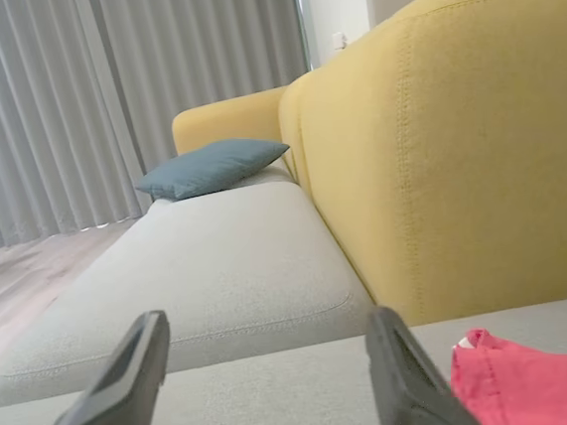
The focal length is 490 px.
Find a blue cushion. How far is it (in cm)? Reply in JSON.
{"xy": [201, 173], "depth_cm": 170.9}
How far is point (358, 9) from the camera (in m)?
1.802
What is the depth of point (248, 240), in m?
0.913
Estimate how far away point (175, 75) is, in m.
3.587
